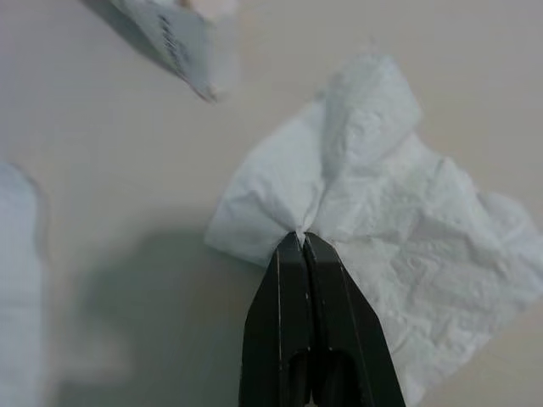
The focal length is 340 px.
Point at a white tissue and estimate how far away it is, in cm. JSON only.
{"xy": [444, 256], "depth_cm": 9.4}
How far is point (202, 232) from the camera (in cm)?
10.6
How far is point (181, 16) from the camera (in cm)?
11.6
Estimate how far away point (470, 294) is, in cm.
9.1
